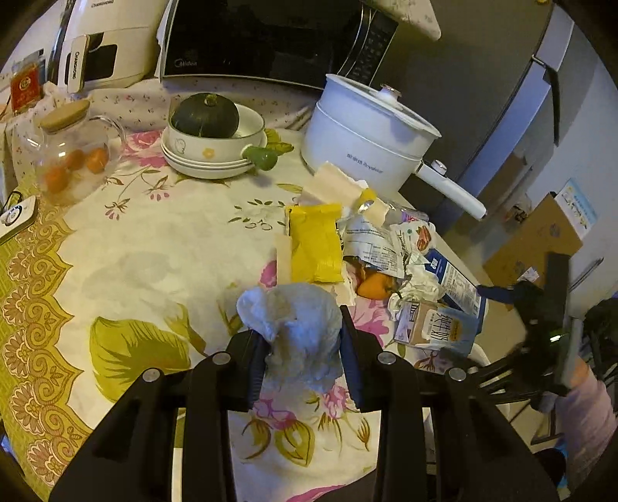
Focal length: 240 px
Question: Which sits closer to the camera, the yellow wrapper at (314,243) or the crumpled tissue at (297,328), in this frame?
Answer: the crumpled tissue

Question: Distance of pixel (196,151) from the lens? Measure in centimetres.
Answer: 26.4 cm

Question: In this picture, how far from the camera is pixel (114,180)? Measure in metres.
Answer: 0.256 m

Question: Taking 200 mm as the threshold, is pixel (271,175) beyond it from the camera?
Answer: yes

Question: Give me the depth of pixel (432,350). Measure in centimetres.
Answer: 23.5 cm

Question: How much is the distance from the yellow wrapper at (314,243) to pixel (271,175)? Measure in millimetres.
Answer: 171 mm

